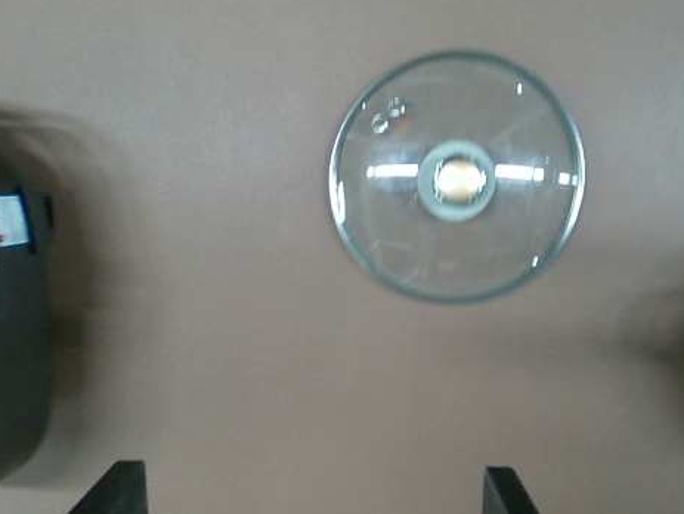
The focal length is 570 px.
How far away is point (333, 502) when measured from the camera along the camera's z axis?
2.007ft

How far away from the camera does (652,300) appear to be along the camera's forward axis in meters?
0.552

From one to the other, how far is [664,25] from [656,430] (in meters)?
0.391

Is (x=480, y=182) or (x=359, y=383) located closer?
(x=480, y=182)

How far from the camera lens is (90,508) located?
122 millimetres

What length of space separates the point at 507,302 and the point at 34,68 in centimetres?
52.5

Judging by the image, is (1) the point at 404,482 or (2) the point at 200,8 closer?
(2) the point at 200,8

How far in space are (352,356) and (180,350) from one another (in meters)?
0.182

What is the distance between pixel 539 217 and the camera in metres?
0.552

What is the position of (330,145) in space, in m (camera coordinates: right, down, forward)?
(-0.011, -0.108, 0.563)

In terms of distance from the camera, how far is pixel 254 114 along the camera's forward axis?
22.25 inches

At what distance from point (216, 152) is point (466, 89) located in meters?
0.249

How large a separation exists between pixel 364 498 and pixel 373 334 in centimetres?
18.4

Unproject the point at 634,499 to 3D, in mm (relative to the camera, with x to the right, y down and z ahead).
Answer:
(306, 254, 579)

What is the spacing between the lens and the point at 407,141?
0.555 metres

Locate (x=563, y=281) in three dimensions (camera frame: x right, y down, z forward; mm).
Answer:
(218, 24, 558)

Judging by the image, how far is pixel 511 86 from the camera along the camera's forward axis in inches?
21.23

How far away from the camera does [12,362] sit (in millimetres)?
501

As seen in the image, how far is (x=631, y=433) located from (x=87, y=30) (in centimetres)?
67.7

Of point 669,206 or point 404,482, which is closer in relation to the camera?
point 669,206

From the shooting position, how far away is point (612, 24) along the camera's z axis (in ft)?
1.720
